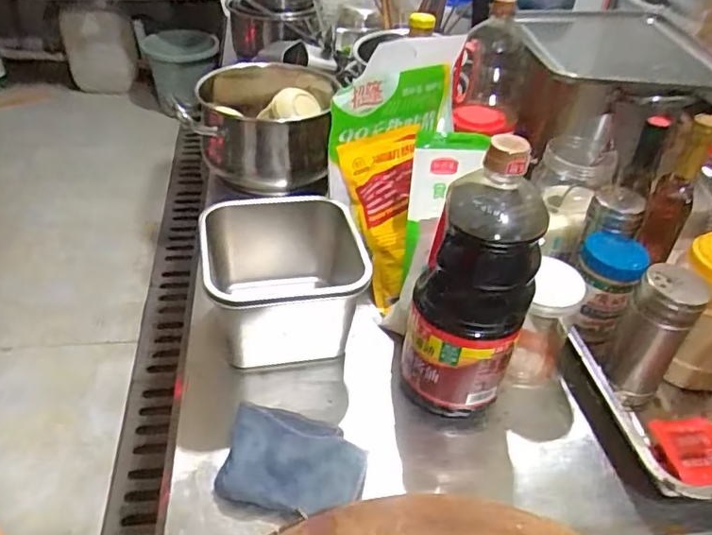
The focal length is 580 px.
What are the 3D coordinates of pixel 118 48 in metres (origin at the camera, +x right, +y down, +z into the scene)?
(-0.841, -0.774, 2.033)

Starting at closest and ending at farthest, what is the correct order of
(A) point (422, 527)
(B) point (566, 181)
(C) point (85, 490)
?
(A) point (422, 527) < (B) point (566, 181) < (C) point (85, 490)

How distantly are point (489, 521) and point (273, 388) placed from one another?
284 millimetres

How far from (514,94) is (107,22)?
1569 mm

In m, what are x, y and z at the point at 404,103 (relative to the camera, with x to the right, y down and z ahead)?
(0.062, -0.208, 0.734)

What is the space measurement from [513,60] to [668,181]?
30.4cm

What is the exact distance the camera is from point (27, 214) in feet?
6.26

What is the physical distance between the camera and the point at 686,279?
57.7 centimetres

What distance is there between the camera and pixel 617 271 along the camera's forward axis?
2.097 ft

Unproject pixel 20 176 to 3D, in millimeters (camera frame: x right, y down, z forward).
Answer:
(-1161, -315, 1978)

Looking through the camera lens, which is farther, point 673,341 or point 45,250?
point 45,250

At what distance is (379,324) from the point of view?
2.402 ft

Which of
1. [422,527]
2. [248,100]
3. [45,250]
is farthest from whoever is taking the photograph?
[45,250]

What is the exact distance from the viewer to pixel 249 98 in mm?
994

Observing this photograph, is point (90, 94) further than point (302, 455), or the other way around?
point (90, 94)

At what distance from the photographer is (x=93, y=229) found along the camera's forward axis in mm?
1925

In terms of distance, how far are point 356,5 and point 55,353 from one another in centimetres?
123.0

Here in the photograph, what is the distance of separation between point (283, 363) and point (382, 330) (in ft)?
0.44

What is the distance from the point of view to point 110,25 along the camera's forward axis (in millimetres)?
1920

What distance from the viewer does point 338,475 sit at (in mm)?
548

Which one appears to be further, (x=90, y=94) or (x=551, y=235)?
(x=90, y=94)

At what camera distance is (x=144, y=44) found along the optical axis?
6.628 feet

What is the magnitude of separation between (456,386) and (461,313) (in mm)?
92
